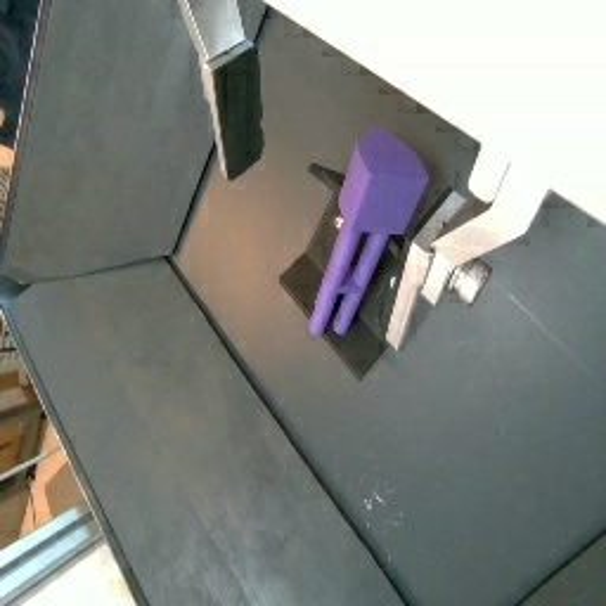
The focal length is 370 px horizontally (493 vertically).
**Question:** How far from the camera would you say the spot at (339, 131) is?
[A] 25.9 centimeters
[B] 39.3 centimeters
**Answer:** [B]

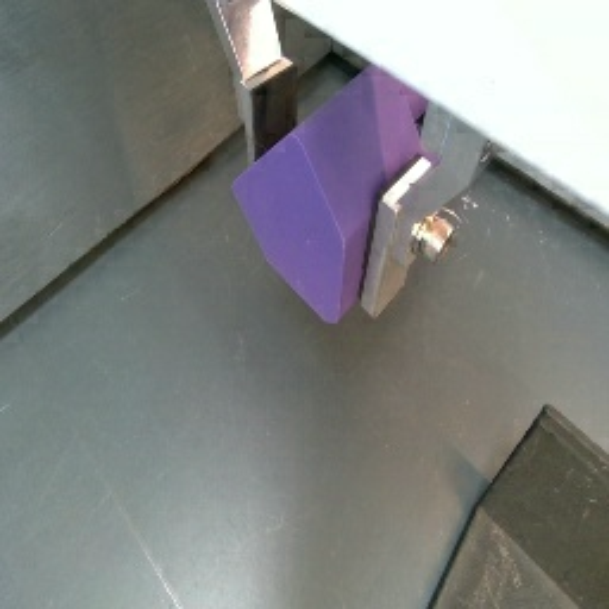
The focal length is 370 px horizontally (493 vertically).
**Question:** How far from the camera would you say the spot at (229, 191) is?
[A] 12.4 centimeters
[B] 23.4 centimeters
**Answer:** [B]

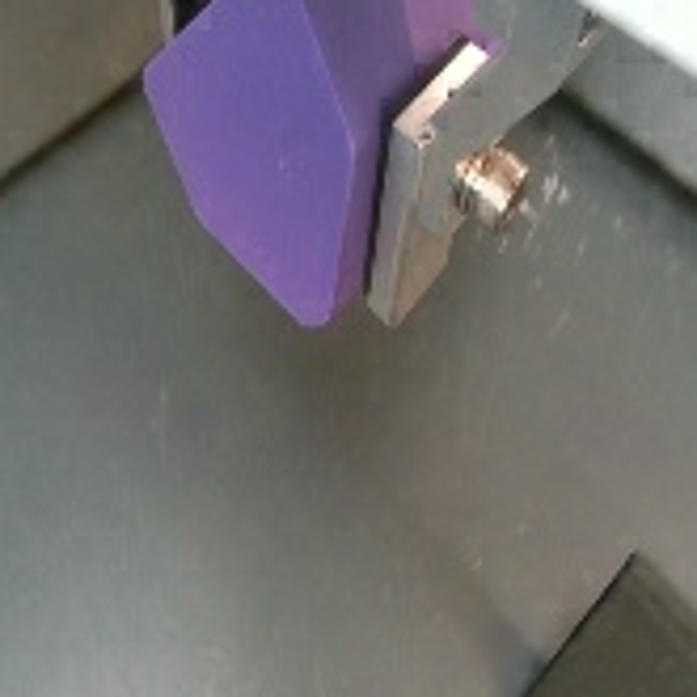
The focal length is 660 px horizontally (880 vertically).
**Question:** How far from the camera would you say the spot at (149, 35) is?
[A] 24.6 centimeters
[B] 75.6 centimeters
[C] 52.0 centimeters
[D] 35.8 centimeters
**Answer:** [A]

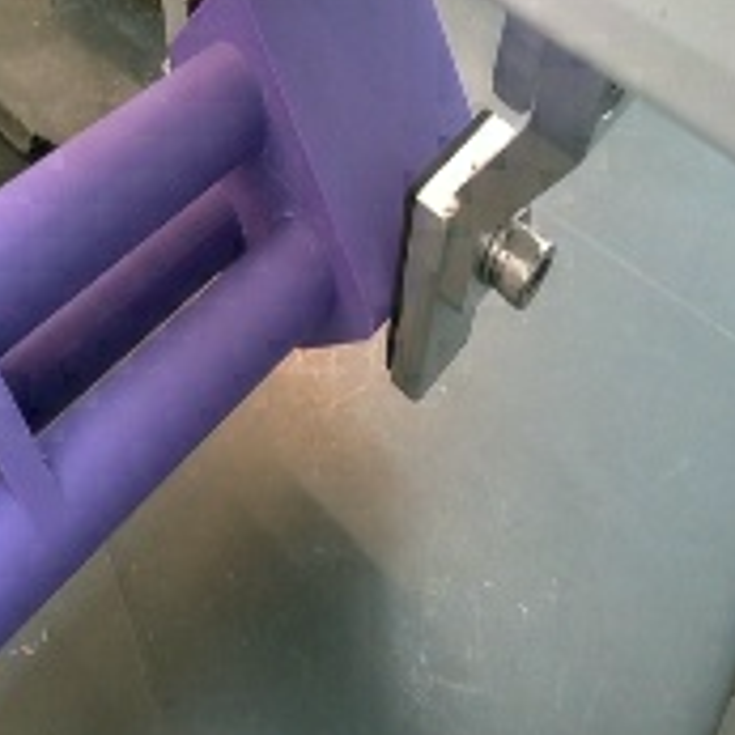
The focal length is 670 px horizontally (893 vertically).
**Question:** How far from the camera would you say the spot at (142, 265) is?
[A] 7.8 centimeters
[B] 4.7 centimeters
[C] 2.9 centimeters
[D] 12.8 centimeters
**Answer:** [D]

